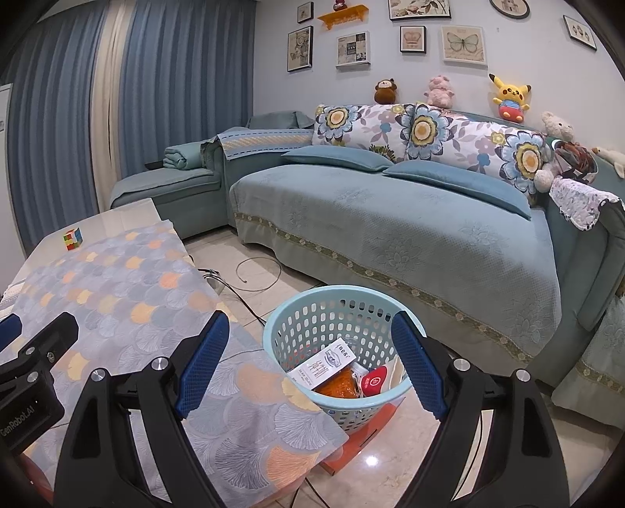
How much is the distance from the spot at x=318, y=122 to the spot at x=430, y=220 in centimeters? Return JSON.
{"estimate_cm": 115.9}
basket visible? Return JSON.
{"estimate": true}
